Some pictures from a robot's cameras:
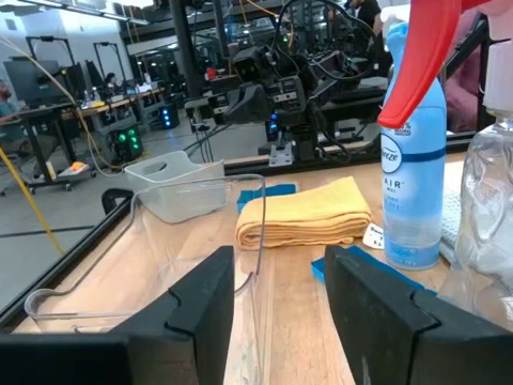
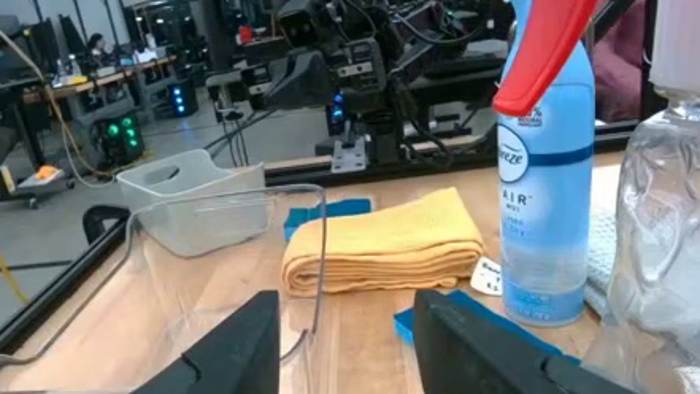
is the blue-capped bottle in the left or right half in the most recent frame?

Right

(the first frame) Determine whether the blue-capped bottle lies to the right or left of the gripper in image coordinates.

Right

